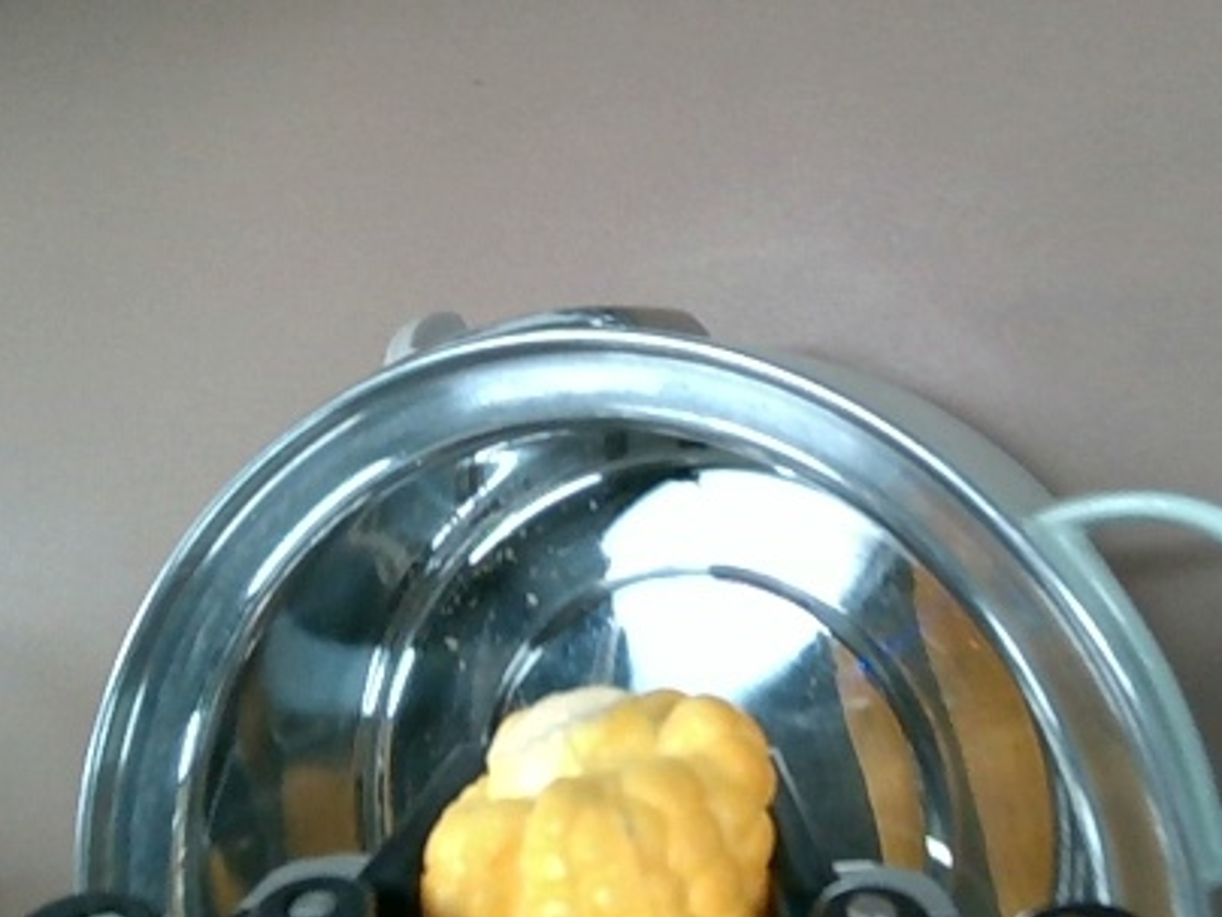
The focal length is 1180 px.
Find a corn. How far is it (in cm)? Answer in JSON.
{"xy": [603, 900], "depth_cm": 11.9}
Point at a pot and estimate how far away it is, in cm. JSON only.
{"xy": [639, 597], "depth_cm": 32.1}
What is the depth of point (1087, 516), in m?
0.22
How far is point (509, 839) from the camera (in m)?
0.12
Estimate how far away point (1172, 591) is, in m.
0.32
